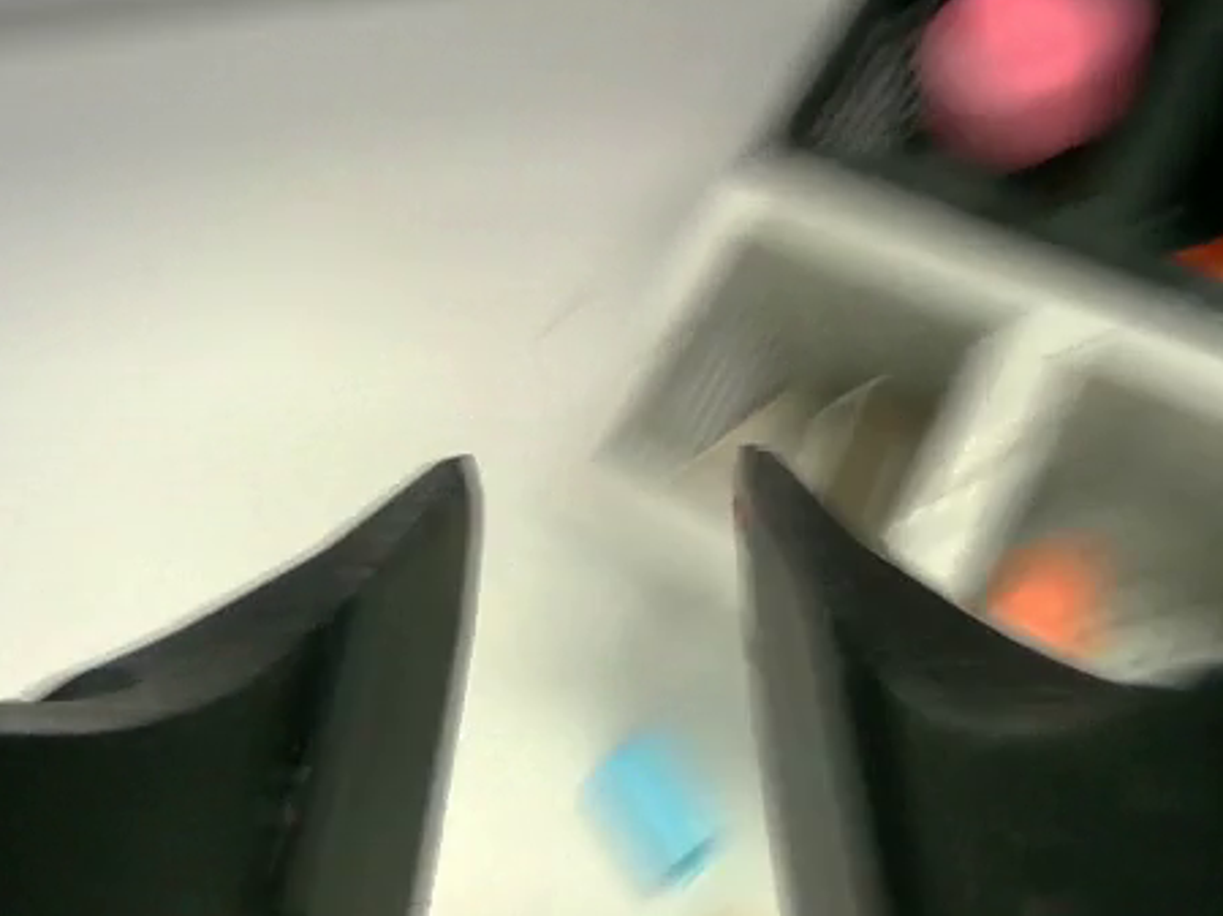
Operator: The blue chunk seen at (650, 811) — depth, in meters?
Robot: 0.336m.
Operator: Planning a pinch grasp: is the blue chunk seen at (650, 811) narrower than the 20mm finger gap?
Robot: No.
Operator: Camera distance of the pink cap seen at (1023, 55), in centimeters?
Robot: 27.2cm.
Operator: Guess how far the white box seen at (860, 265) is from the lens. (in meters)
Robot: 0.286m.
